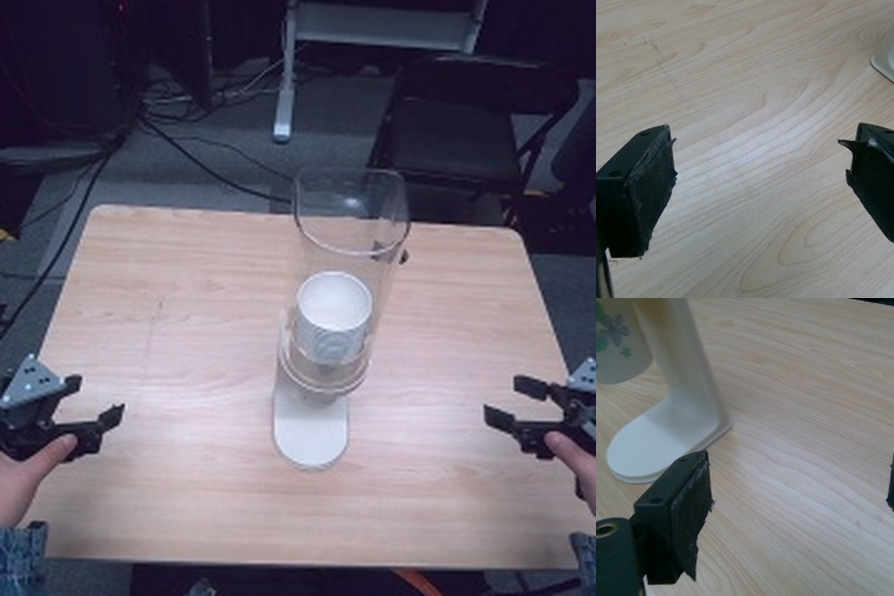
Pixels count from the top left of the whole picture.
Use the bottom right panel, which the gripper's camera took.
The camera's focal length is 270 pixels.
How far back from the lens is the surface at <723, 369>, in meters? 0.399 meters
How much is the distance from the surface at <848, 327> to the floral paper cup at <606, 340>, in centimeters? 35.3 centimeters
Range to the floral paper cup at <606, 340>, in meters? 0.211 meters
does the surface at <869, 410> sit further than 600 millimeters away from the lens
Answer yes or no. No
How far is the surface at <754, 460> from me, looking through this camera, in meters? 0.273 meters
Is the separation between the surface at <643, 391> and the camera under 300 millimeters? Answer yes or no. No
